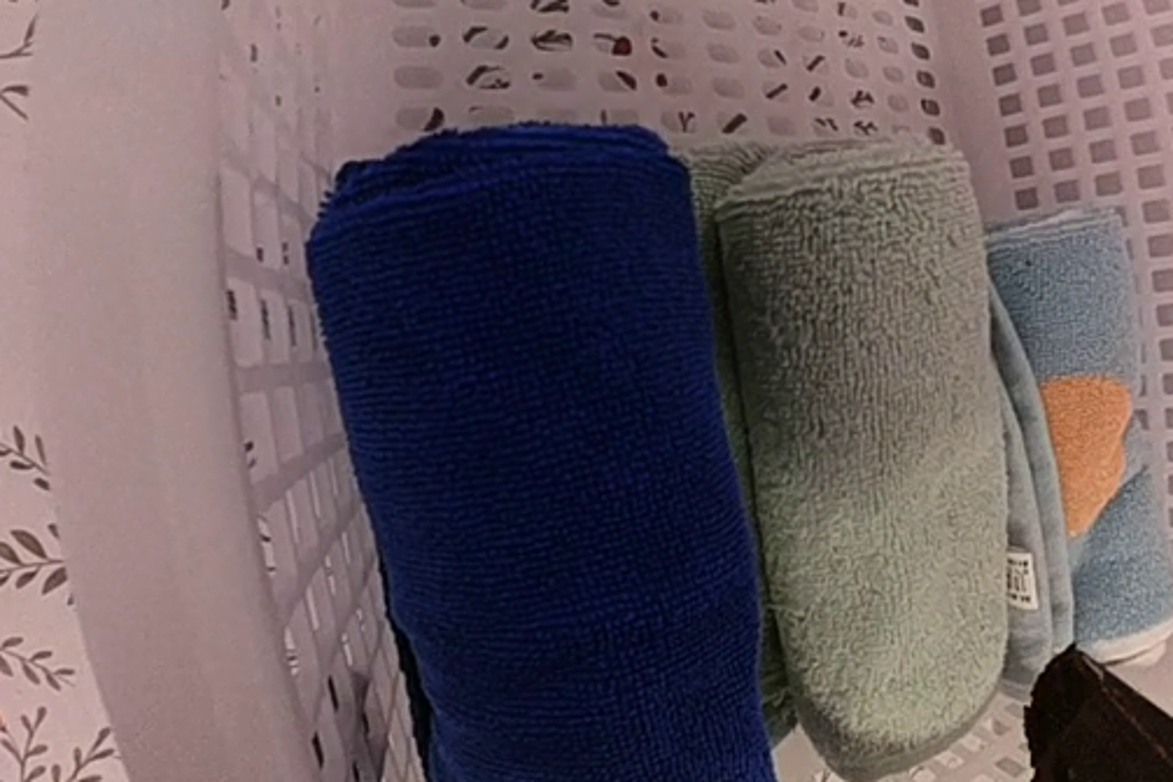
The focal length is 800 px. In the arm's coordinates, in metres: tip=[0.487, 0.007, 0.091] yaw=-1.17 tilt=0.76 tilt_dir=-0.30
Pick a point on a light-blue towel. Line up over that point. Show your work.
Light-blue towel: at (1062, 267)
Spot straight below the gripper: (501, 591)
Gap right in the image: about 0.120 m
Gap up in the image: about 0.070 m
Image right, in the arm's axes = (cos(yaw), sin(yaw)) = (cos(-1.17), sin(-1.17)) = (0.390, -0.921)
Image up, in the arm's axes = (-sin(yaw), cos(yaw)) = (0.921, 0.390)
Move = gap right * image right + gap up * image up = 0.120 * (0.390, -0.921) + 0.070 * (0.921, 0.390) = (0.111, -0.083) m
New position = tip + move = (0.487, 0.007) + (0.111, -0.083) = (0.598, -0.076) m
Distance to move = sqrt(0.111^2 + (-0.083)^2) = 0.139 m
Already lined up (within 0.02 m)? 0.139 >= 0.02, so no
